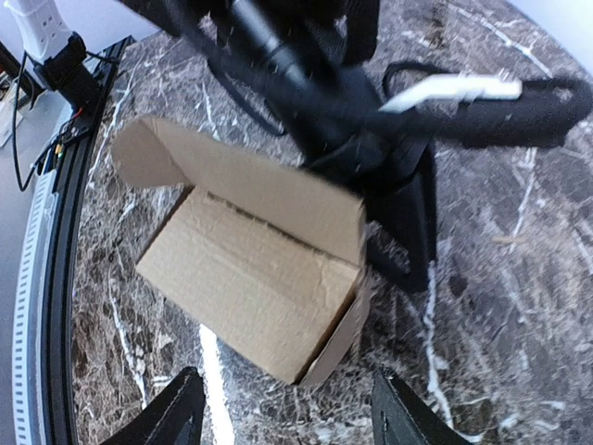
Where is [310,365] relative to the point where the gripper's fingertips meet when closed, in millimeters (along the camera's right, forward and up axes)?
(9, 30, -8)

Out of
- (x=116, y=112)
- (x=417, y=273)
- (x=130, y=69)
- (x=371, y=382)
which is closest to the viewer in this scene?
(x=417, y=273)

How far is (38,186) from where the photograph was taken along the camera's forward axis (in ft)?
1.287

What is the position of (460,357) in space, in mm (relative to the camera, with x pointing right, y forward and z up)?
(123, 190, -96)

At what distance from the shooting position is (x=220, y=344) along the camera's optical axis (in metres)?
0.235

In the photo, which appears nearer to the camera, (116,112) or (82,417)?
(82,417)

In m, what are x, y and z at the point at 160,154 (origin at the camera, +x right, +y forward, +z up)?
(-0.063, 0.146, 0.034)

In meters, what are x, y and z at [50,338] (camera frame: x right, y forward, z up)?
(-0.267, 0.272, -0.130)

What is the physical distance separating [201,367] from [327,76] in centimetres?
22.4

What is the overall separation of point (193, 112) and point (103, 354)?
29.2 cm

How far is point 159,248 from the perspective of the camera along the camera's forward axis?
0.528ft

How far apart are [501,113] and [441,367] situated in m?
0.171

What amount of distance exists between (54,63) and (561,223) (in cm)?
64.5

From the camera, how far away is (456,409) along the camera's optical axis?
0.573 feet

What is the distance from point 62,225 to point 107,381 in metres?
0.216

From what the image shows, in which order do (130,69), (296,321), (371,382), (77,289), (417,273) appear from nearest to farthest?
(296,321), (417,273), (371,382), (77,289), (130,69)

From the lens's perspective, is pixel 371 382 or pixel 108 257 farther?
pixel 108 257

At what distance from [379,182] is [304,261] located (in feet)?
0.163

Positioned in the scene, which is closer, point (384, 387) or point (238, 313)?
point (384, 387)

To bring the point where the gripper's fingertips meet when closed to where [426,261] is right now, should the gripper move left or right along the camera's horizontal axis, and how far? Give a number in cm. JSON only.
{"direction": "right", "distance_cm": 7.6}

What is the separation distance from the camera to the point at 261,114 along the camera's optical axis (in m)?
0.331

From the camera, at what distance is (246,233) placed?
15.4 centimetres

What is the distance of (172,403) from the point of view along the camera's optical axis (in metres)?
0.069

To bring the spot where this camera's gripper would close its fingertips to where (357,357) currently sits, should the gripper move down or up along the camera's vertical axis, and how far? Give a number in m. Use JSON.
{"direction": "down", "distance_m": 0.044}

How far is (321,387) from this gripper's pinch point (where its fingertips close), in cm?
13.1

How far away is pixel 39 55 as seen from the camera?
1.015ft

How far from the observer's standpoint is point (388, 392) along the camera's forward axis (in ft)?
0.255
